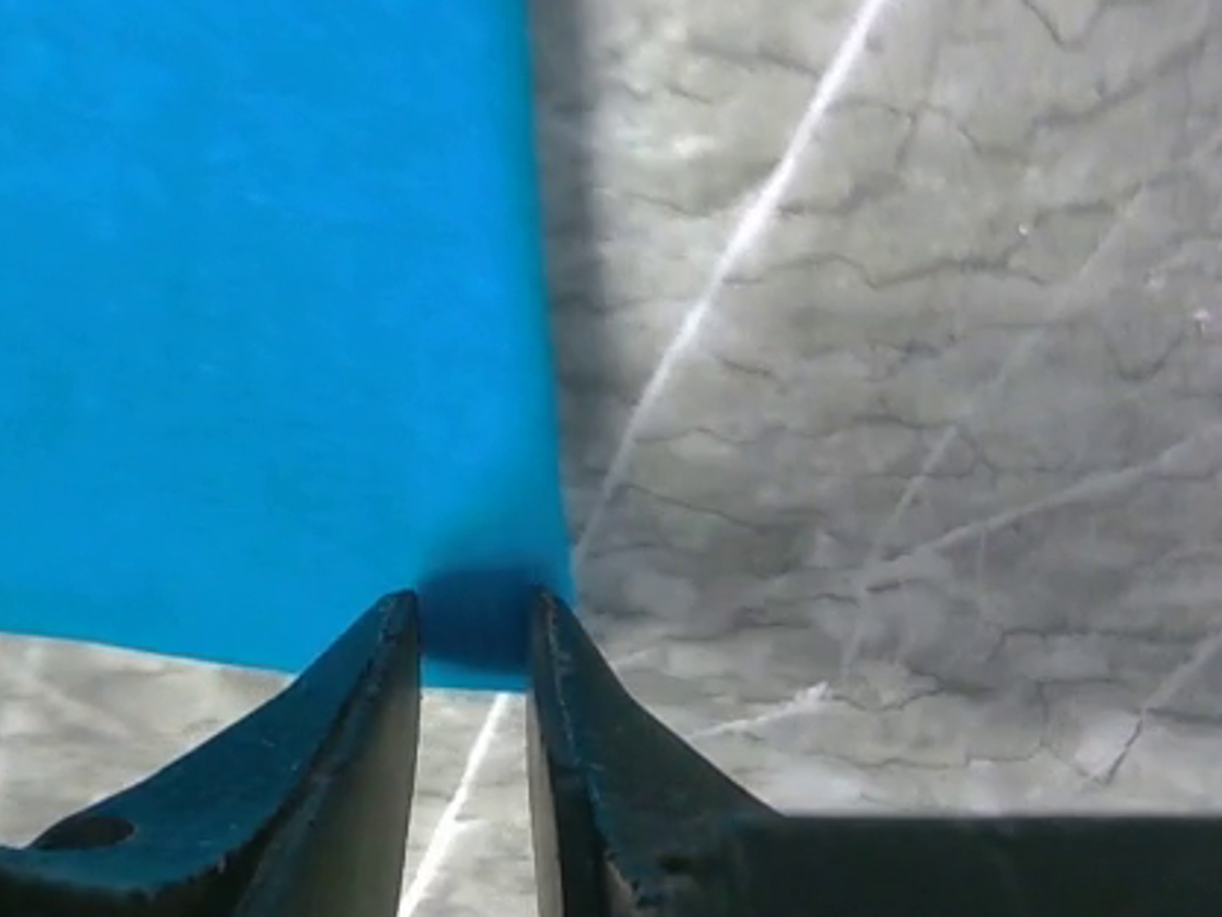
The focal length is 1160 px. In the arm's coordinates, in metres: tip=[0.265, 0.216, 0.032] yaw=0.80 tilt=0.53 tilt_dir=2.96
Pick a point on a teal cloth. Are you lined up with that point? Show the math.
Teal cloth: pixel (48, 210)
Going straight down, the gripper lands at: (499, 584)
Gap right in the image: about -0.066 m
Gap up in the image: about 0.047 m
Image right, in the arm's axes = (cos(yaw), sin(yaw)) = (cos(0.80), sin(0.80)) = (0.697, 0.717)
Image up, in the arm's axes = (-sin(yaw), cos(yaw)) = (-0.717, 0.697)
Move = gap right * image right + gap up * image up = -0.066 * (0.697, 0.717) + 0.047 * (-0.717, 0.697) = (-0.080, -0.015) m
New position = tip + move = (0.265, 0.216) + (-0.080, -0.015) = (0.185, 0.201) m
Distance to move = sqrt((-0.080)^2 + (-0.015)^2) = 0.081 m
Lined up (within 0.02 m)? 0.081 >= 0.02, so no
